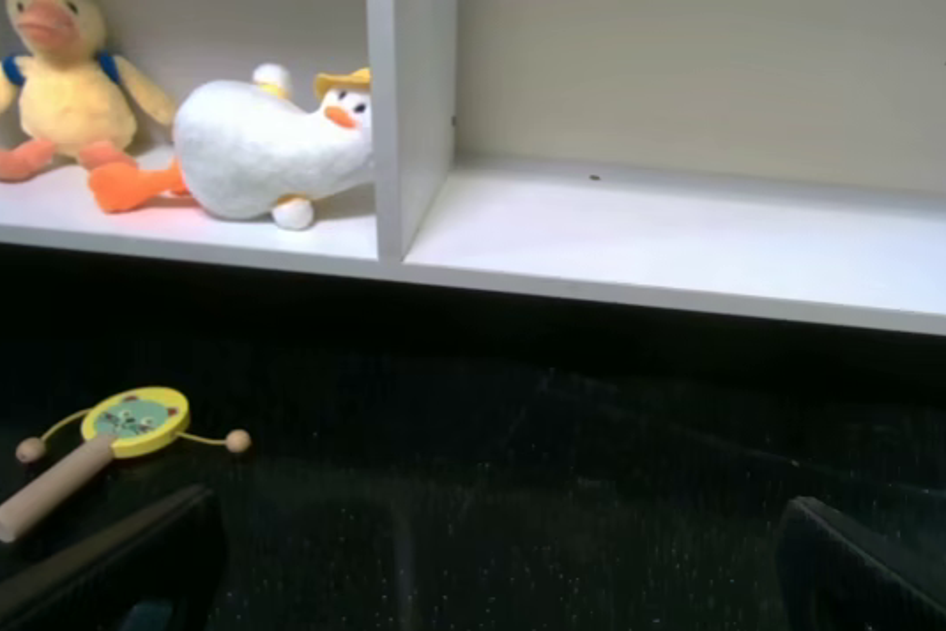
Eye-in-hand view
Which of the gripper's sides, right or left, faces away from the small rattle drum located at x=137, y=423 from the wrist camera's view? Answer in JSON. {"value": "right"}
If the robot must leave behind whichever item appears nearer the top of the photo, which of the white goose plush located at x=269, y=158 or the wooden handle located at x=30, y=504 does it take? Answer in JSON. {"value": "the wooden handle"}
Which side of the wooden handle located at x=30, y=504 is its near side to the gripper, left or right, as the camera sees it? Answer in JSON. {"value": "right"}
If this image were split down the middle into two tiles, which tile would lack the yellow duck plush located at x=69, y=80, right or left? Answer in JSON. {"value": "right"}
